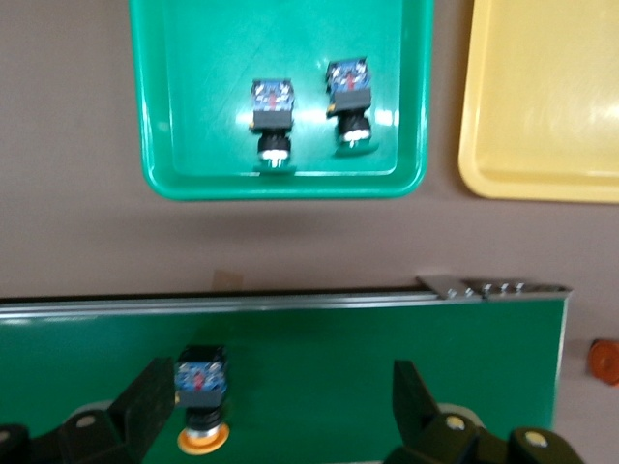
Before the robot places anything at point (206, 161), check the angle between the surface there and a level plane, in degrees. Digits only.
1
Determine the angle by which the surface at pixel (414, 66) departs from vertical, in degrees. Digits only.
32
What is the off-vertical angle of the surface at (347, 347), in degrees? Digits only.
89
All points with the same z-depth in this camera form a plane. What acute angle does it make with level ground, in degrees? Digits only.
11
